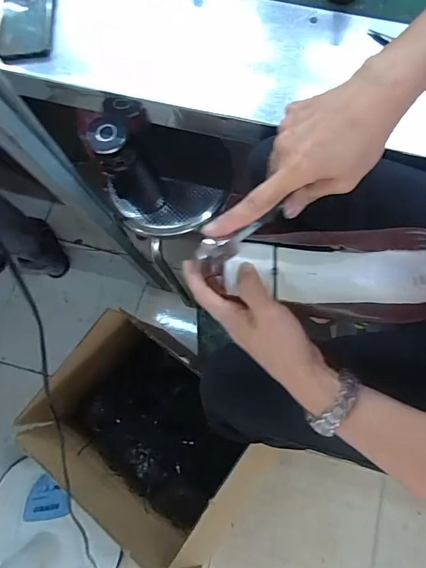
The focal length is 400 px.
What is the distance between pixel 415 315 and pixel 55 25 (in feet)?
2.250

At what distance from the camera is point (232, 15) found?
0.592 m

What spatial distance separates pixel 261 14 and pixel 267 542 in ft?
4.033

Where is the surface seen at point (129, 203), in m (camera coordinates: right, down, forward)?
(-0.161, -0.172, 0.818)

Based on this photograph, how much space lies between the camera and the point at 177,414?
0.982 metres

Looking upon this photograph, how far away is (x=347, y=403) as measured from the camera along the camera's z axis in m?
0.328

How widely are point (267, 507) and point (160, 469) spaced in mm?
377

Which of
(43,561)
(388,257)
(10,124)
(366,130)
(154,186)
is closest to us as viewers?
(366,130)

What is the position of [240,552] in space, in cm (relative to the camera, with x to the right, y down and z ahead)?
(8.7, 66.7, 114.3)

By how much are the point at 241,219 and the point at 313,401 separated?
0.161 metres

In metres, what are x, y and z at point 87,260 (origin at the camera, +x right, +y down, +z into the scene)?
(-0.385, -0.096, 1.342)

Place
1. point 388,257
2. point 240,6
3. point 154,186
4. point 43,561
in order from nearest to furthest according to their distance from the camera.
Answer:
point 388,257
point 240,6
point 154,186
point 43,561

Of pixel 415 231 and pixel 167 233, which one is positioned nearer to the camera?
pixel 415 231

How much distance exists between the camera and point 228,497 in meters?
1.175

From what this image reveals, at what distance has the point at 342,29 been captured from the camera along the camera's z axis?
21.56 inches

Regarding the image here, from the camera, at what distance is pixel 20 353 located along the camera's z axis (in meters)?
1.305

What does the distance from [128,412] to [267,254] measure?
2.478 ft

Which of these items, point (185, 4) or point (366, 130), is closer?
point (366, 130)

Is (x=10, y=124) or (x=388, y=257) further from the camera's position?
(x=10, y=124)

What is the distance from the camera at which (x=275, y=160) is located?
30.6 cm

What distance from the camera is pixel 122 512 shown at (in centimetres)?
90.3

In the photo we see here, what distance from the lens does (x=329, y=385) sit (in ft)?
1.103

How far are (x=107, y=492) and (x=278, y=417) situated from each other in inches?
21.88
